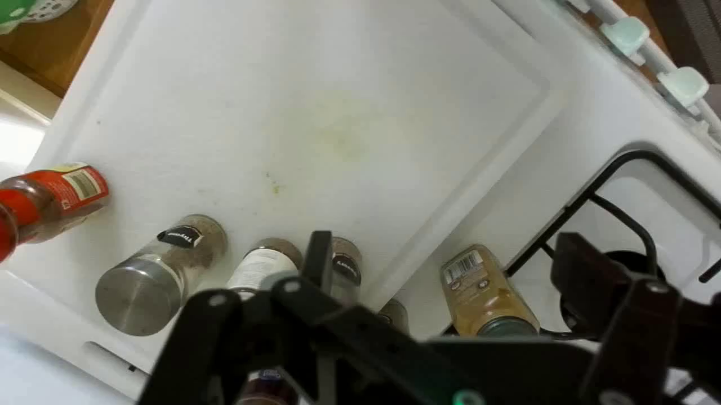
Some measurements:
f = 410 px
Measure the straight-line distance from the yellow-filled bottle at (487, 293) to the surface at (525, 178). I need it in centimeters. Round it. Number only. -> 11
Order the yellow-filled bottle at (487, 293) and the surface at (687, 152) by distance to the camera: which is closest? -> yellow-filled bottle at (487, 293)
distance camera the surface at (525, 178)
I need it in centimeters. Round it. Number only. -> 34
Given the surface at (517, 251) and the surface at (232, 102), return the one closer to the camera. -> surface at (232, 102)
